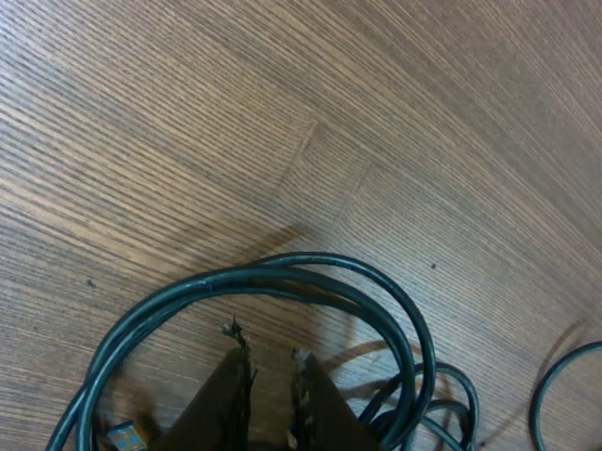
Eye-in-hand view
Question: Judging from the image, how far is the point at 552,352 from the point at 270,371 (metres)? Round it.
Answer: about 0.23 m

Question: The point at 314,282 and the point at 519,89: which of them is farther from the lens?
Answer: the point at 519,89

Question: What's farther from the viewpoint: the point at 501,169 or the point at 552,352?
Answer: the point at 552,352

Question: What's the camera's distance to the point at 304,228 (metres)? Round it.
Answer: about 0.20 m

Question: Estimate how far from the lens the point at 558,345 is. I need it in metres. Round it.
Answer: about 0.31 m

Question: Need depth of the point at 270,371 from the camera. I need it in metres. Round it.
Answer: about 0.20 m

